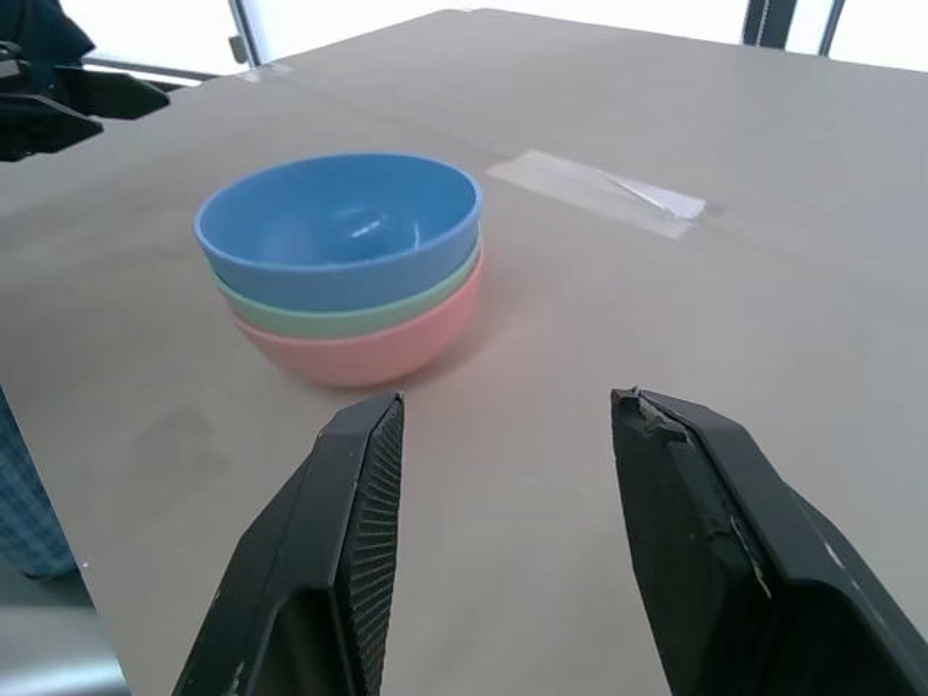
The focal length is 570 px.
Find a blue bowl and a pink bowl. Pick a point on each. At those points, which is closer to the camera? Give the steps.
Blue bowl: pixel (337, 232), depth ~ 32.8 cm
Pink bowl: pixel (387, 354), depth ~ 26.0 cm
Comparison: 26.0 < 32.8
Closer to the camera: pink bowl
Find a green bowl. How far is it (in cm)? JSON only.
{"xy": [284, 322], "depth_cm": 24.5}
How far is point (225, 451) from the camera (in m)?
0.277
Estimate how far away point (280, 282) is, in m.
0.232
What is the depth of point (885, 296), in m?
0.323
